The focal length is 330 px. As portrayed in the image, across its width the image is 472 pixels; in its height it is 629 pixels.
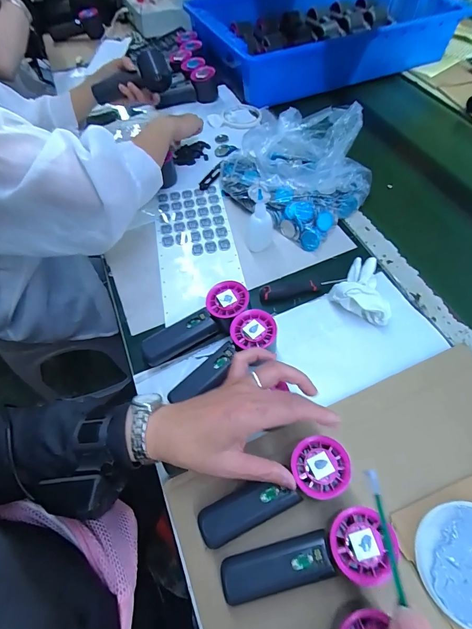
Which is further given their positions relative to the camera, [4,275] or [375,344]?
[4,275]

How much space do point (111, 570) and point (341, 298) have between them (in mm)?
407

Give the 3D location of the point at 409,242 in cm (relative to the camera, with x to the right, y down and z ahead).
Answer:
(37.4, -15.3, 69.7)

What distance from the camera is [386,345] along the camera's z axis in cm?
44.1

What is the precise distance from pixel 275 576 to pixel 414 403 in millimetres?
243

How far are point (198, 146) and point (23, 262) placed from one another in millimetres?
421

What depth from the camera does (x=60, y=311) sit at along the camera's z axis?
2.262 ft

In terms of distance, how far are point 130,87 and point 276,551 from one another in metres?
0.804

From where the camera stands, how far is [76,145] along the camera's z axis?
44.6cm

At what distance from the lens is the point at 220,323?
446 mm

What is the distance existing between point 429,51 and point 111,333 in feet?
3.646

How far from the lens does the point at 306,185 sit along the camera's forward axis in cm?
54.7

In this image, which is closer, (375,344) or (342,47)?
(375,344)

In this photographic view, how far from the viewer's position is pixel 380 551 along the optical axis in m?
0.271

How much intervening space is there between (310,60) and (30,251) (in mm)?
714

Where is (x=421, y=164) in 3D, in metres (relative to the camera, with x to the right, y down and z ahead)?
(0.349, -0.281, 0.613)

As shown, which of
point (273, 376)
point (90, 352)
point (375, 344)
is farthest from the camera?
point (90, 352)

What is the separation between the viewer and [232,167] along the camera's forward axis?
0.612 meters

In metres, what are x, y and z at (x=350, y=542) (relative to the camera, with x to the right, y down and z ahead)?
(0.101, 0.202, 0.279)

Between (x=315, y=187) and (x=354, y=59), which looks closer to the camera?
(x=315, y=187)

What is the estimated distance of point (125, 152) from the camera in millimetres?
484

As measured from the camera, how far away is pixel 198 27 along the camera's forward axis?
2.956 ft

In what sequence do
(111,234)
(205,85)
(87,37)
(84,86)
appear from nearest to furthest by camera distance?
(111,234)
(84,86)
(205,85)
(87,37)
